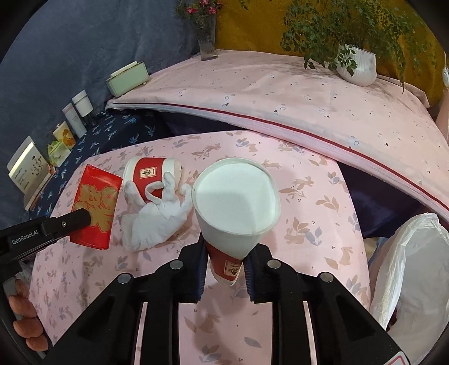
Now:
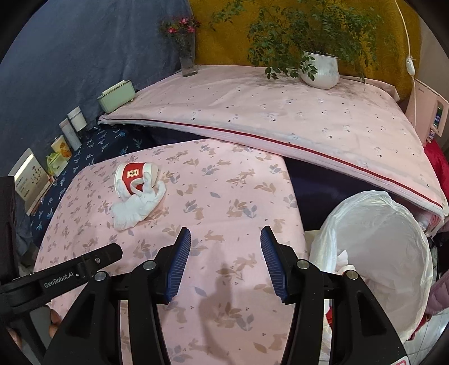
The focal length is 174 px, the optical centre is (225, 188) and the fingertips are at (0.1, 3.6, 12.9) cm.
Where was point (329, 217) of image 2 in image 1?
[397, 245]
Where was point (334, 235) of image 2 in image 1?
[402, 268]
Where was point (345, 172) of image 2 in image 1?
[401, 188]
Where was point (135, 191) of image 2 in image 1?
[151, 197]
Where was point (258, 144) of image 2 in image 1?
[312, 144]
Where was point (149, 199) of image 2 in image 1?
[173, 212]
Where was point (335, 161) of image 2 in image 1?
[395, 176]
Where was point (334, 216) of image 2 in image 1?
[402, 244]
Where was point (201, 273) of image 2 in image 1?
[253, 320]
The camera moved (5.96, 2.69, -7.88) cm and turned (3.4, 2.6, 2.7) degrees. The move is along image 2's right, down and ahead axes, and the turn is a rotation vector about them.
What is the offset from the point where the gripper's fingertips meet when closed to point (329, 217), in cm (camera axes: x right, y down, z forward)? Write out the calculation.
Match in image 1: (397, 245)
Lens distortion: too large to triangulate
Depth ≈ 20.3 cm
Right of the camera ≈ 14.1 cm
Down from the camera ≈ 3.8 cm
From the fingertips = (right, down, depth) - fingertips = (14.1, 3.8, 20.3) - (0.1, 3.6, 12.9) = (14.0, 0.2, 7.4) cm
Between the fingers? no
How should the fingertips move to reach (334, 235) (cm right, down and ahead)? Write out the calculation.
Match in image 1: (402, 268)
Lens distortion: too large to triangulate
Depth ≈ 18.0 cm
Right of the camera ≈ 13.4 cm
Down from the camera ≈ 5.7 cm
From the fingertips = (right, down, depth) - fingertips = (13.4, 5.7, 18.0) - (0.1, 3.6, 12.9) = (13.3, 2.1, 5.1) cm
Between the fingers? no
